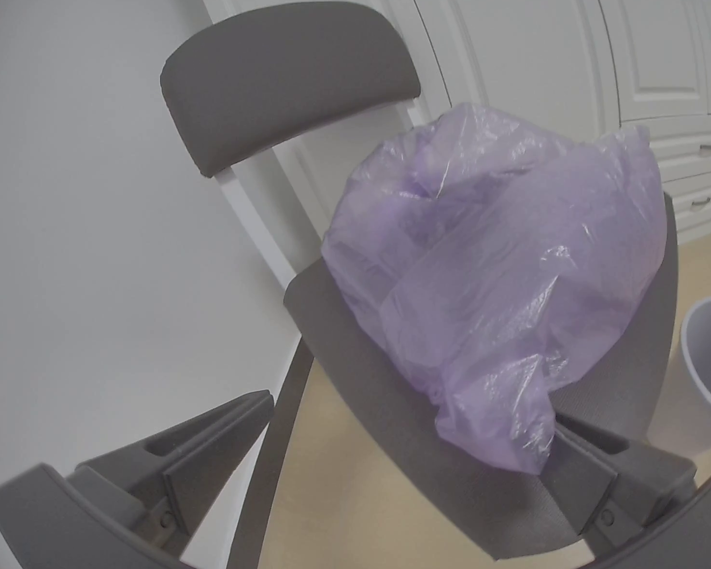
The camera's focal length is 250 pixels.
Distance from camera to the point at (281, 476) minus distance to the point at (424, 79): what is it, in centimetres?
16.9
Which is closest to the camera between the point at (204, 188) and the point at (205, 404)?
point at (205, 404)
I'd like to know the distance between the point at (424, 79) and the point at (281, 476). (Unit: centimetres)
95.9
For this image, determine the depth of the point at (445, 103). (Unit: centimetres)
39.8
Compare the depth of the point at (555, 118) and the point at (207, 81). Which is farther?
point at (555, 118)
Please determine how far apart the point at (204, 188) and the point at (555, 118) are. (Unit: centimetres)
84.3
